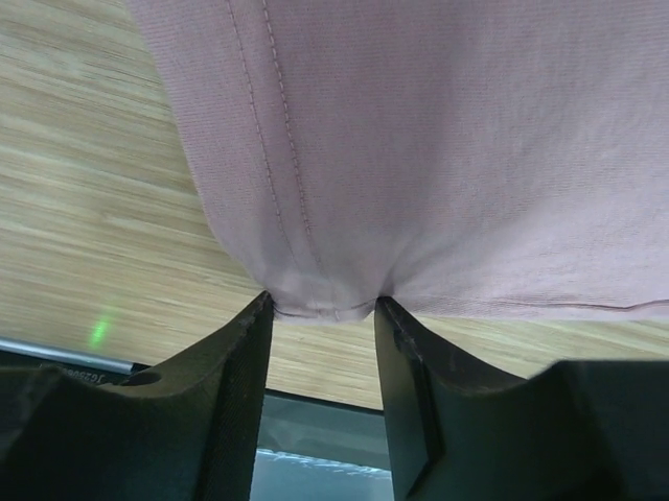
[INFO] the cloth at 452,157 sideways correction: 3.1 centimeters right.
